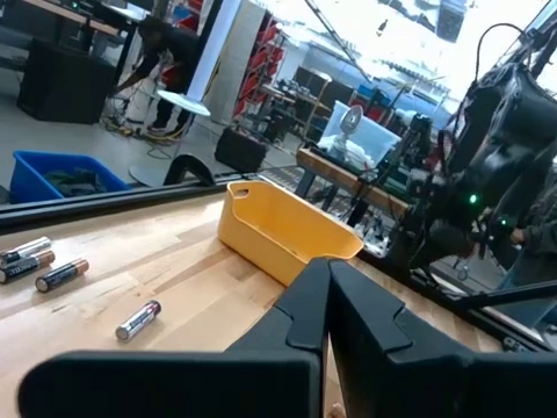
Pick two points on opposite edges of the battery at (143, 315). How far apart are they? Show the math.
Actual span ≈ 4.8 cm
Endpoints: (118, 338), (158, 302)
Apparent span = √((158 − 118)² + (338 − 302)²) = 54 px
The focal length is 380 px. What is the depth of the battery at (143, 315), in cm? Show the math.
Distance = focal length × actual span / apparent span = 380 × 4.8 / 54 = 33.8 cm
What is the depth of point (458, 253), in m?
0.492
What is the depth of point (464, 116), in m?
0.715
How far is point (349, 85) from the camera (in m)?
4.629
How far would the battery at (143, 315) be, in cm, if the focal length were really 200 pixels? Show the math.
Distance = focal length × actual span / apparent span = 200 × 4.8 / 54 = 17.8 cm
